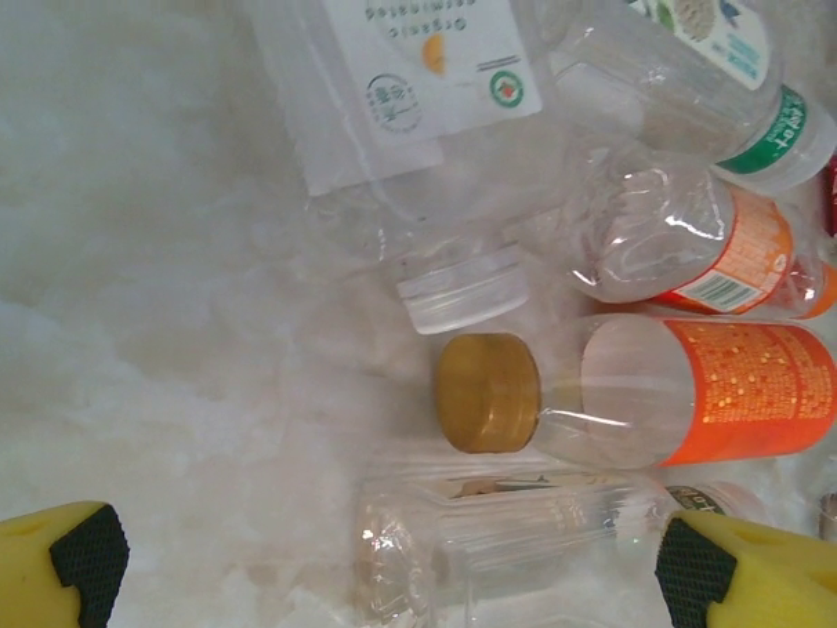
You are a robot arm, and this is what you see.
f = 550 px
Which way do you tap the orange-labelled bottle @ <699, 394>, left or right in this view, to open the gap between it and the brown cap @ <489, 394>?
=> Right.
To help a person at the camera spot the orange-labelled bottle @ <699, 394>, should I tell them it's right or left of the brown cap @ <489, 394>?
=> Right.
